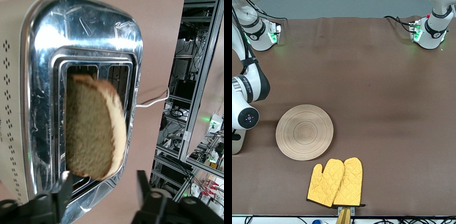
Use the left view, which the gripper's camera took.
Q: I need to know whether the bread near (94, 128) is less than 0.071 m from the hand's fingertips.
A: Yes.
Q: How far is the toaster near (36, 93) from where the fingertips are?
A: 0.09 m.
